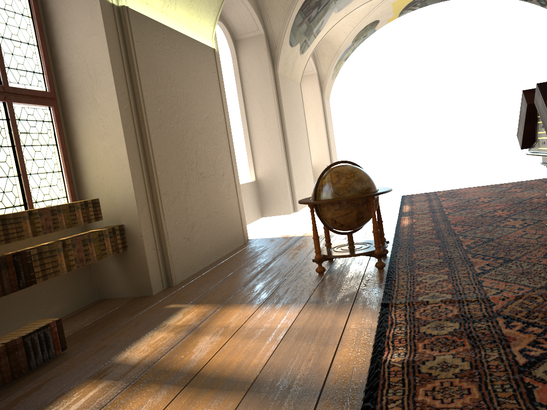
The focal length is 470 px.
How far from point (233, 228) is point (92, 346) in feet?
15.8

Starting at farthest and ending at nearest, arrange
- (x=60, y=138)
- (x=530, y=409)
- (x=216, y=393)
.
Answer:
(x=60, y=138), (x=216, y=393), (x=530, y=409)

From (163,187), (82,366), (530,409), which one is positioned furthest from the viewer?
(163,187)

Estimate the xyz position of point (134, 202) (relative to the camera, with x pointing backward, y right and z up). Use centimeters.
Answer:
(-641, -187, 16)

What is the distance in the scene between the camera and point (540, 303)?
4.02 m

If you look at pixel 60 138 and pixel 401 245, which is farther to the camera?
pixel 401 245

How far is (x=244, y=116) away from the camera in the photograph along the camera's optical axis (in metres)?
13.9

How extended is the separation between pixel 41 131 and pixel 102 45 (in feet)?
4.50

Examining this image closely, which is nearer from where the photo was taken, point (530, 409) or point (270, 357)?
point (530, 409)

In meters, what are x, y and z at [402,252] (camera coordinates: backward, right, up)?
(-6.71, 1.83, -0.54)

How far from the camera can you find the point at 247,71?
13.8 metres

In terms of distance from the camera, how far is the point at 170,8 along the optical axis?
25.5 ft

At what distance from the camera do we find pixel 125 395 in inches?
139

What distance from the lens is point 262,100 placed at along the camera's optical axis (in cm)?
1376

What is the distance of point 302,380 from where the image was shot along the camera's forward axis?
3336 millimetres

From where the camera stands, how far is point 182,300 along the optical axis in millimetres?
6000

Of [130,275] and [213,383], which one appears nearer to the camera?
[213,383]

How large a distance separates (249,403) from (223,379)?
0.49 m

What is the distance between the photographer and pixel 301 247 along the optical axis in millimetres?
8434

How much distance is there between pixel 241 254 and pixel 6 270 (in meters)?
4.52

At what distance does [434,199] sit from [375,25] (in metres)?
11.9

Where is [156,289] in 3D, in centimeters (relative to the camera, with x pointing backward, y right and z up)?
(-663, -163, -105)

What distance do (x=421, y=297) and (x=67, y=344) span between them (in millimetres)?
3662
